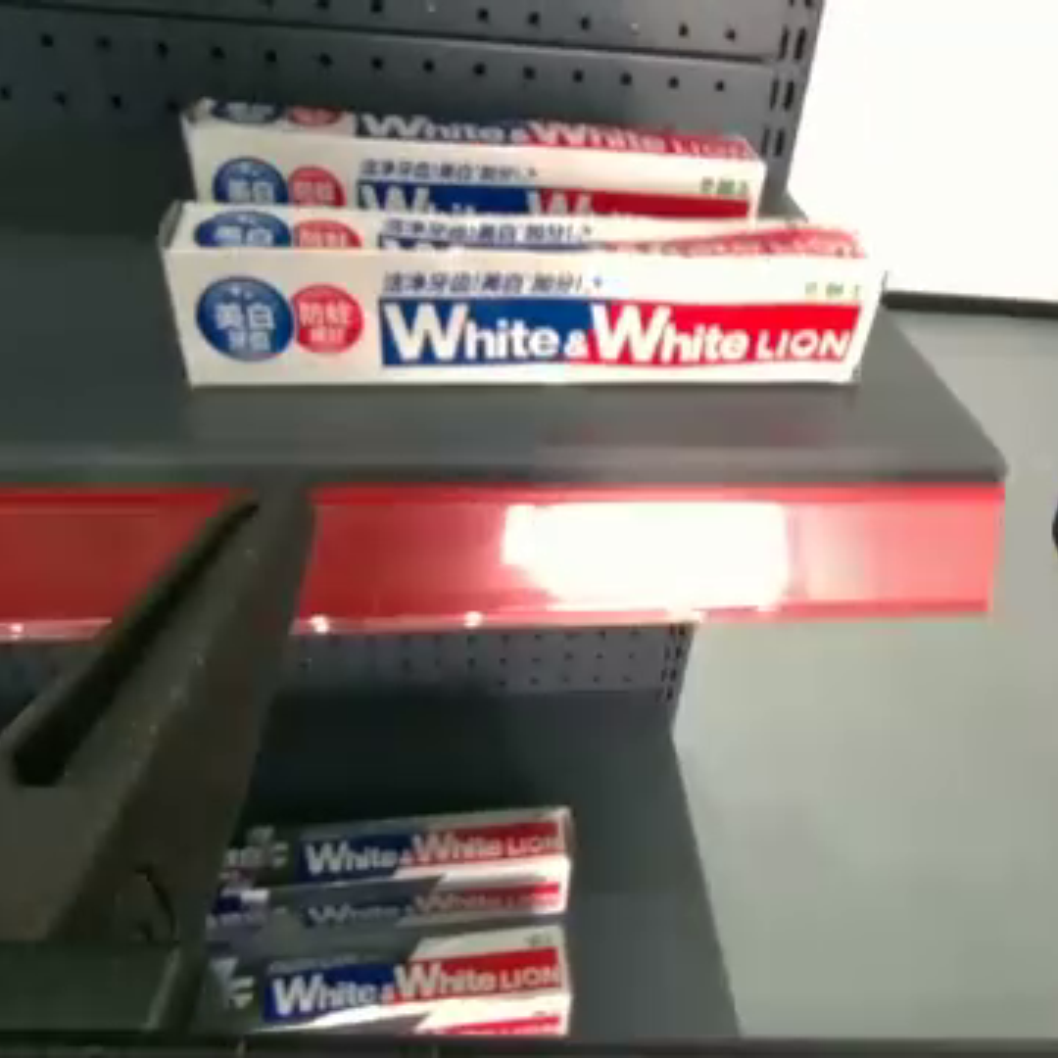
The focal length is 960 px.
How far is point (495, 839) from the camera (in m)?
0.59
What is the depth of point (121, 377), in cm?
28.8
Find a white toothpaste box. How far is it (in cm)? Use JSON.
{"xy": [280, 157], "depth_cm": 34.3}
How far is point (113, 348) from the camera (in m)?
0.30
